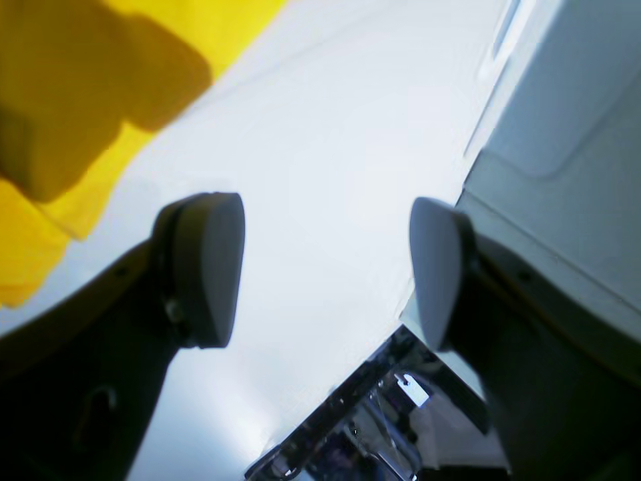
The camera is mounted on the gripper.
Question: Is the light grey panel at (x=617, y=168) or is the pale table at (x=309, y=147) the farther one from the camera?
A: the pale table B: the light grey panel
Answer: B

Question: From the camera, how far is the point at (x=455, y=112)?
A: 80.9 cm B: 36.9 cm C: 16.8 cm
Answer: B

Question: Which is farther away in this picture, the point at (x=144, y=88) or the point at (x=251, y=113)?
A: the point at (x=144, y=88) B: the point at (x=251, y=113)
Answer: B

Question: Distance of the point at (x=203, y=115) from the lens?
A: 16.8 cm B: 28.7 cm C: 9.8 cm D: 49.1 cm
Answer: A

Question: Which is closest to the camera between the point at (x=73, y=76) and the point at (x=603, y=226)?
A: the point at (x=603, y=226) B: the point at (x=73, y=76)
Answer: B

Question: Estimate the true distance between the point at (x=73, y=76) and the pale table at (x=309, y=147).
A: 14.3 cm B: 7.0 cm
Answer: A

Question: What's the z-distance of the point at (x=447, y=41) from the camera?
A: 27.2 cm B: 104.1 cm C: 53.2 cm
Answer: A

